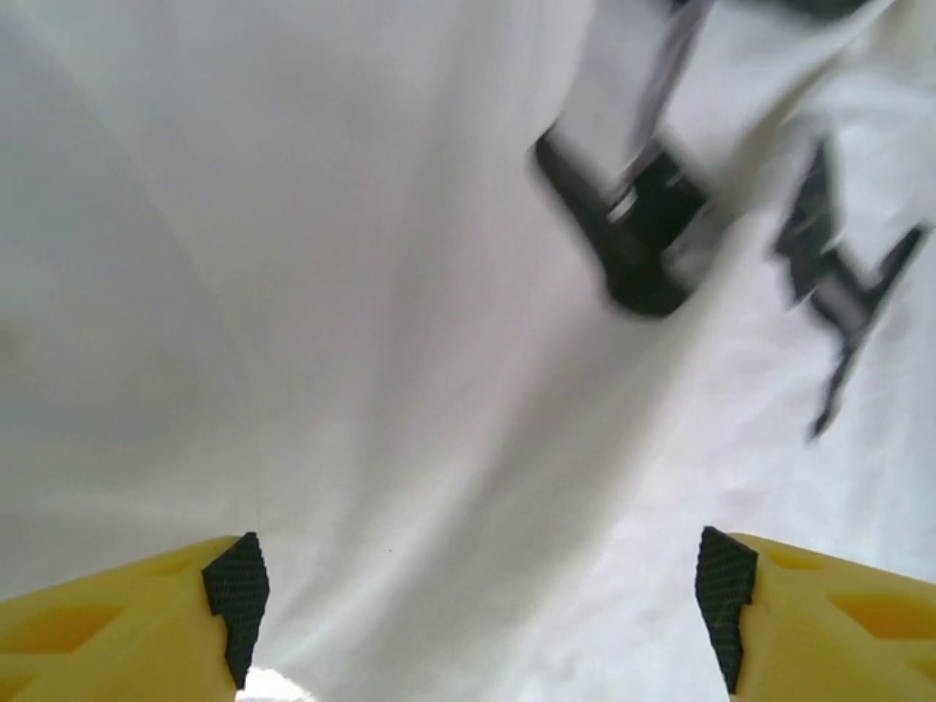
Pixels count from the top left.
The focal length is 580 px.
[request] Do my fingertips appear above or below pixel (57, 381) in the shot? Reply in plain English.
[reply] The fingertips appear below pixel (57, 381) in the shot.
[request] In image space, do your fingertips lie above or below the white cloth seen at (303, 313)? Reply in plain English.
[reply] The fingertips appear below the white cloth seen at (303, 313) in the photo.
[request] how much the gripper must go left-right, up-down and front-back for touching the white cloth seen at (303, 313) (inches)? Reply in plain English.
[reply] Move the gripper 1.6 inches to the left, 0.8 inches up and 2.3 inches forward.
